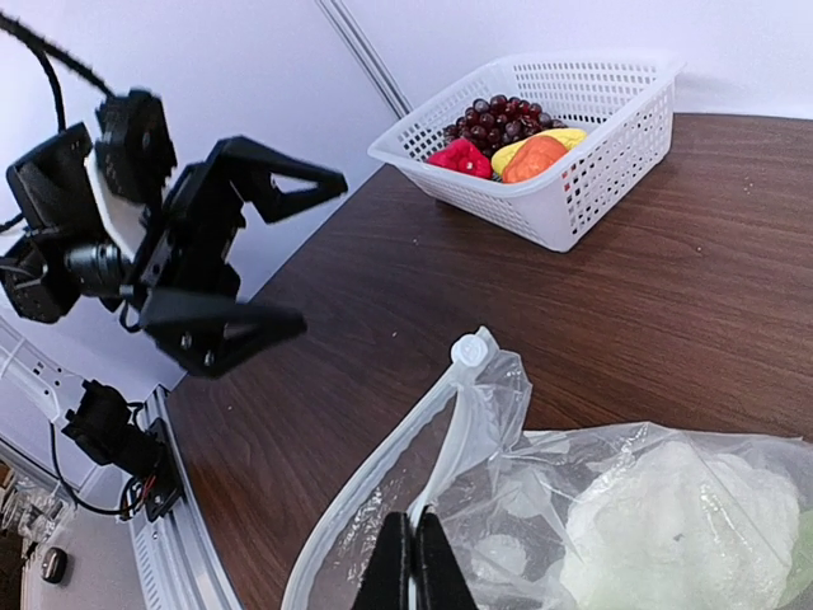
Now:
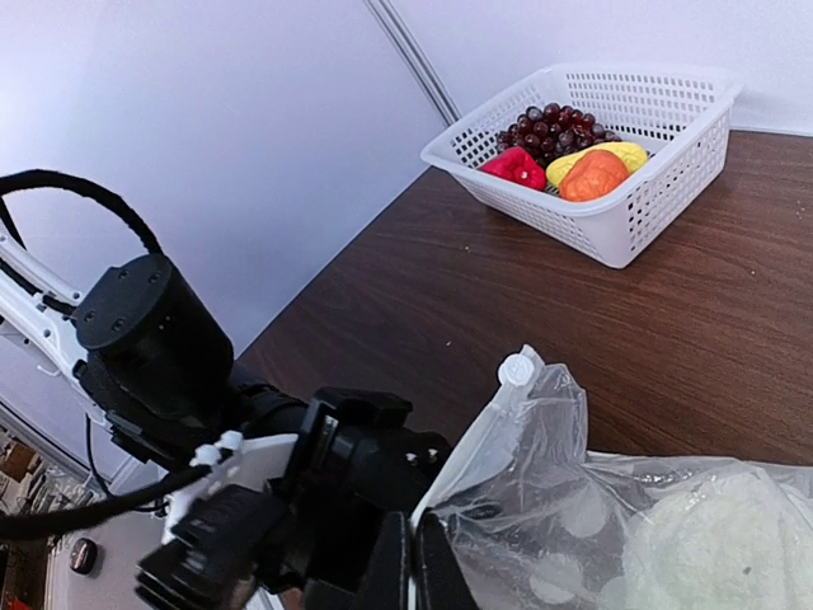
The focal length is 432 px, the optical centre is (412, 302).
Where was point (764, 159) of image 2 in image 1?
[711, 139]
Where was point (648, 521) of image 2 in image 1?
[585, 494]
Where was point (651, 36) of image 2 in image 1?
[596, 24]
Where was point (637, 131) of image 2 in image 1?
[583, 118]
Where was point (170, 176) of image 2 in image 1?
hidden
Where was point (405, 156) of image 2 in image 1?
[360, 155]
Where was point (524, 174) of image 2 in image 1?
[469, 165]
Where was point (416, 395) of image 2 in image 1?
[361, 387]
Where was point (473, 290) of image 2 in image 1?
[419, 281]
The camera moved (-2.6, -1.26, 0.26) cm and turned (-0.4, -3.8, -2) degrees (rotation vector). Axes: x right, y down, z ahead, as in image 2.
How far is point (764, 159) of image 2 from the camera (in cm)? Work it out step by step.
In image 1: (711, 139)
Lens distortion: too large to triangulate
Estimated depth ≈ 34.4 cm
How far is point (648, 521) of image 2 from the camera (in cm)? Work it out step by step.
In image 1: (585, 494)
Lens distortion: too large to triangulate
Estimated depth ≈ 17.9 cm
